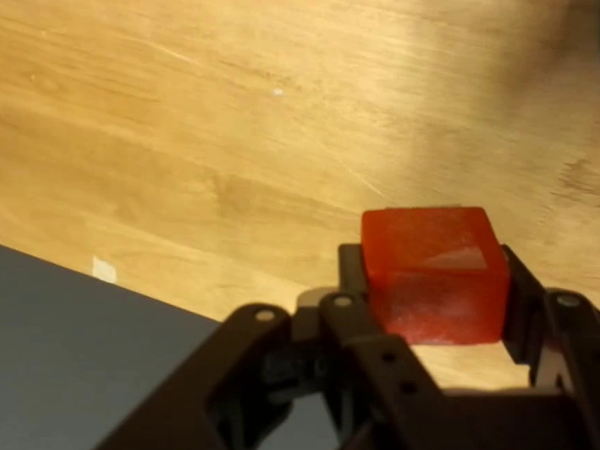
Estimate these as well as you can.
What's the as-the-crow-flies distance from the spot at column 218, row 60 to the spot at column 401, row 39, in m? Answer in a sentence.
Taking depth into account, the spot at column 218, row 60 and the spot at column 401, row 39 are 0.113m apart.

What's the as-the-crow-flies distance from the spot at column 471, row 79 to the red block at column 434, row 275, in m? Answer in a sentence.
Taking depth into account, the spot at column 471, row 79 and the red block at column 434, row 275 are 0.172m apart.

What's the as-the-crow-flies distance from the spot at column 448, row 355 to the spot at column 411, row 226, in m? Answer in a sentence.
Taking depth into account, the spot at column 448, row 355 and the spot at column 411, row 226 are 0.255m apart.

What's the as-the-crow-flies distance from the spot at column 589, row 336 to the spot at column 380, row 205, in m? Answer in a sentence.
Taking depth into account, the spot at column 589, row 336 and the spot at column 380, row 205 are 0.232m apart.

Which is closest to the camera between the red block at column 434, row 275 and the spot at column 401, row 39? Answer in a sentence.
Out of the red block at column 434, row 275 and the spot at column 401, row 39, closest to the camera is the red block at column 434, row 275.

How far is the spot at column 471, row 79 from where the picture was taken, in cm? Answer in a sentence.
From where the picture was taken, the spot at column 471, row 79 is about 26.8cm away.

